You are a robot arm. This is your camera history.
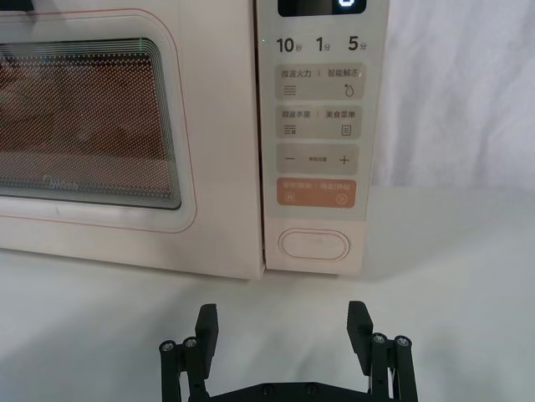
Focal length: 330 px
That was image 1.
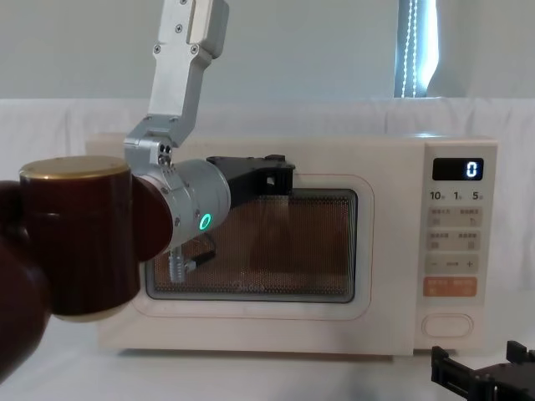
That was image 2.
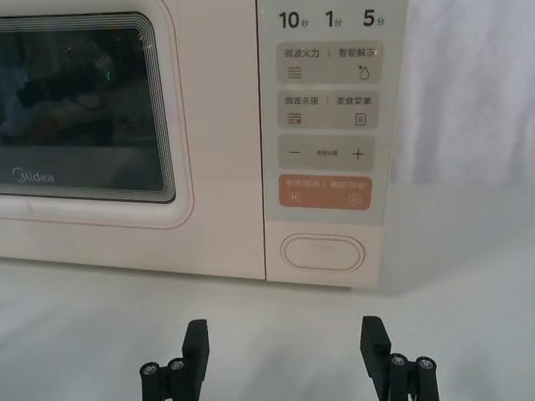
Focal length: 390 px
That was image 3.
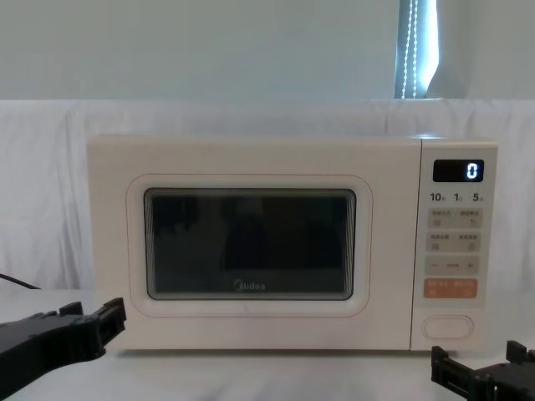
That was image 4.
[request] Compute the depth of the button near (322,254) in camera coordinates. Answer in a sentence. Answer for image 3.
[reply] The camera is separated from the button near (322,254) by 26.9 centimeters.
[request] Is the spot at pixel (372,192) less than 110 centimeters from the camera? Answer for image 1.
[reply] yes
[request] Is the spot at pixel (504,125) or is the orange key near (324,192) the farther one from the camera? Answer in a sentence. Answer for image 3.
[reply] Between the spot at pixel (504,125) and the orange key near (324,192), the object deeper in the scene is the spot at pixel (504,125).
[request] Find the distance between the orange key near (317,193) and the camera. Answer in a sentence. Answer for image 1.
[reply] The distance from the camera to the orange key near (317,193) is 24.8 centimeters.
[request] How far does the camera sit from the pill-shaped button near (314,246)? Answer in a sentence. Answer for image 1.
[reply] The depth at the pill-shaped button near (314,246) is 26.9 centimeters.
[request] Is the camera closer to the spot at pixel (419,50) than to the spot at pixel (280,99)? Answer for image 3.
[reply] no
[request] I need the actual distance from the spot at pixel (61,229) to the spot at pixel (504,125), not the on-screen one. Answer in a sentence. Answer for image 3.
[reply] From the spot at pixel (61,229) to the spot at pixel (504,125) it is 53.0 centimeters.
